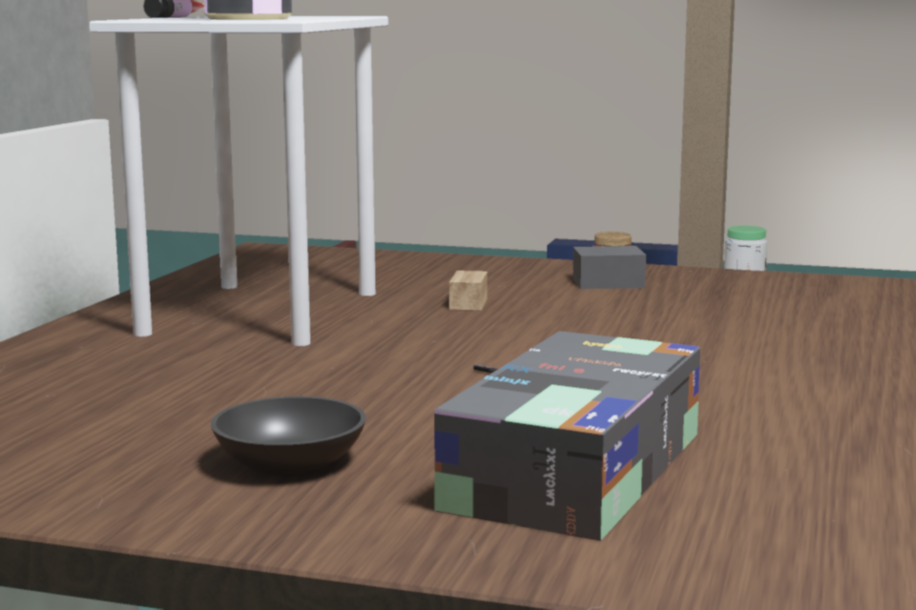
1. Depth estimate for the box at (567, 433), please. Report lengths in inches.
25.0 inches from the camera.
2. Any idea how wide the block at (609, 267) is? Report lengths in inches.
About 1.6 inches.
3. How far off is the bowl from whoever took this picture? Report lengths in inches.
It's 30.6 inches away.
4. Camera-to-marker range? Report lengths in inches.
About 41.8 inches.
